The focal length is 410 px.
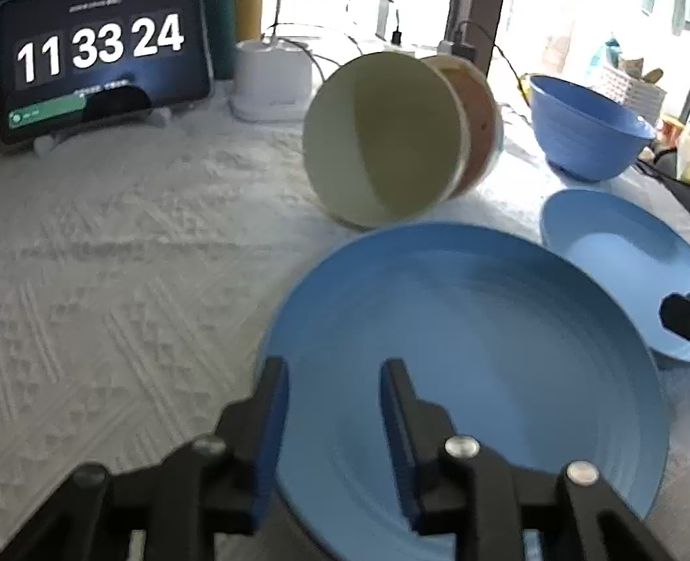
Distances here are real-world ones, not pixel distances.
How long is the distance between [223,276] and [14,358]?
5.29 inches

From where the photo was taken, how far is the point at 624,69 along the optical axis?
0.436m

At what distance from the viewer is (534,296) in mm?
212

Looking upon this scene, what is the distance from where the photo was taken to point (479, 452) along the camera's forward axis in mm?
78

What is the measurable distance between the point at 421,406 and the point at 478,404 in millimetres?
96

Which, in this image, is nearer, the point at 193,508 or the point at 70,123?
the point at 193,508

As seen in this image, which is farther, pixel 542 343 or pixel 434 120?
pixel 434 120

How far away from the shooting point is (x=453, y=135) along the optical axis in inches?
8.67

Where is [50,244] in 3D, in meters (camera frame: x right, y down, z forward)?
(-0.203, -0.023, 0.224)

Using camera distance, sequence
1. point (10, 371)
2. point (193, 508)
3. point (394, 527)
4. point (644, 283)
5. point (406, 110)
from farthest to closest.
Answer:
1. point (644, 283)
2. point (406, 110)
3. point (10, 371)
4. point (394, 527)
5. point (193, 508)

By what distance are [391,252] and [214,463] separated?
0.160 m

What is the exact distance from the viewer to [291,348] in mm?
172

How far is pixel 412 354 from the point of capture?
191mm

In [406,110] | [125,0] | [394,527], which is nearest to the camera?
[394,527]

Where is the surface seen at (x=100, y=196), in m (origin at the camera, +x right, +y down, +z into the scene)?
(-0.190, -0.064, 0.269)

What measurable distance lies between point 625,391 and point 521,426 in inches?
2.43

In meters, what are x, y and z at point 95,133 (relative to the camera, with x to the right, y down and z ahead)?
(-0.260, -0.153, 0.343)

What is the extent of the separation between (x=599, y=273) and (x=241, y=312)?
0.855 feet

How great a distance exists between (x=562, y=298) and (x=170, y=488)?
21.4 centimetres

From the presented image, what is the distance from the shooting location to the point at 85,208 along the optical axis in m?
0.255

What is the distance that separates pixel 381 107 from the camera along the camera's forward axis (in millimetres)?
253

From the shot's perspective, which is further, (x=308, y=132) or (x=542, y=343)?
(x=308, y=132)

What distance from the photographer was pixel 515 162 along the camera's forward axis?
1.291ft
